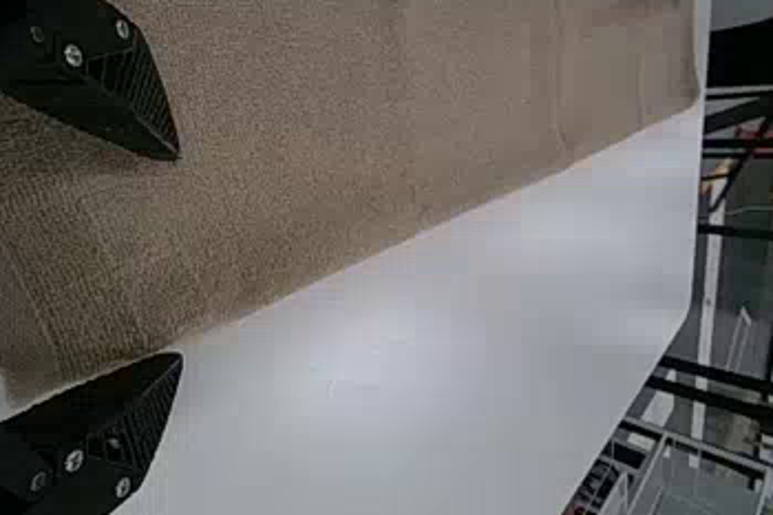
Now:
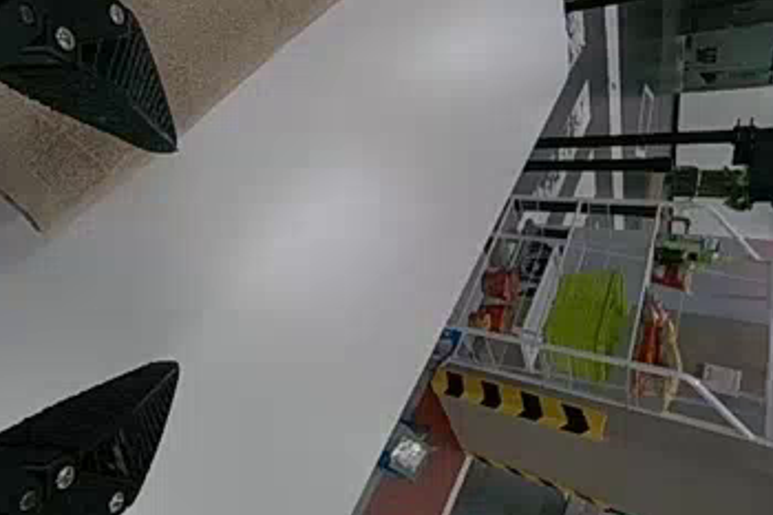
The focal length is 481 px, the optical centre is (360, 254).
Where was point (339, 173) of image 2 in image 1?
[423, 421]
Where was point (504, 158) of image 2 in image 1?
[608, 404]
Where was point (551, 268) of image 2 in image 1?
[615, 495]
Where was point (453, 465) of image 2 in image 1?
out of view
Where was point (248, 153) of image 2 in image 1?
[324, 395]
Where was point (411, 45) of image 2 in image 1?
[539, 277]
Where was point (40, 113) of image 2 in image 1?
[78, 346]
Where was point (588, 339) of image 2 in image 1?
out of view
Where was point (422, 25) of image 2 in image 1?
[555, 256]
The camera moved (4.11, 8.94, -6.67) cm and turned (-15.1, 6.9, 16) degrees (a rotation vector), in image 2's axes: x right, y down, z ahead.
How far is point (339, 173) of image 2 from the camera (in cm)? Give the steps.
Same point in image 1: (423, 421)
Lens distortion: small
Without the rotation = (423, 421) rotated by (15.1, -6.9, -16) degrees = (387, 274)
Parallax in y = 274 - 173 = 101 px
Pixels from centre = 274 - 254 = 20 px
Depth = (focal length × move down - pixels from centre × move ahead) / parallax = (481 × 8.94 - 20 × (-6.67)) / 101 = (4300.14 - (-133.4)) / 101 = 4433.54 / 101 = 43.9 cm
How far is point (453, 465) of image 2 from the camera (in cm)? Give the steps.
Same point in image 1: out of view, so can't triangulate
Estimated depth ≈ 274.4 cm
